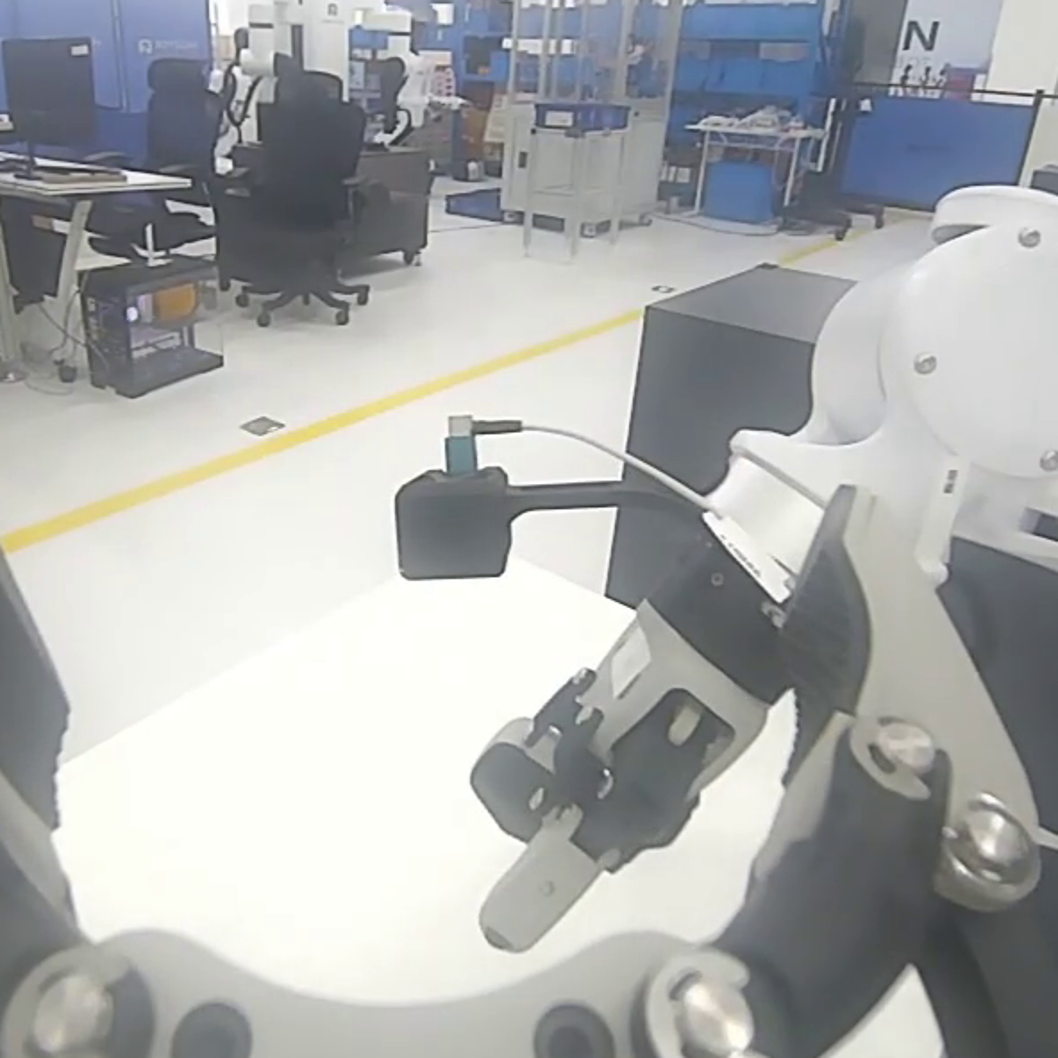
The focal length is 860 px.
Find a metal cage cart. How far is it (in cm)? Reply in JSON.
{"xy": [592, 33], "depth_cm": 565.4}
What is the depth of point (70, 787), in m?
0.665
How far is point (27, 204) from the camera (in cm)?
322.7
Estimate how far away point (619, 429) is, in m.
3.038
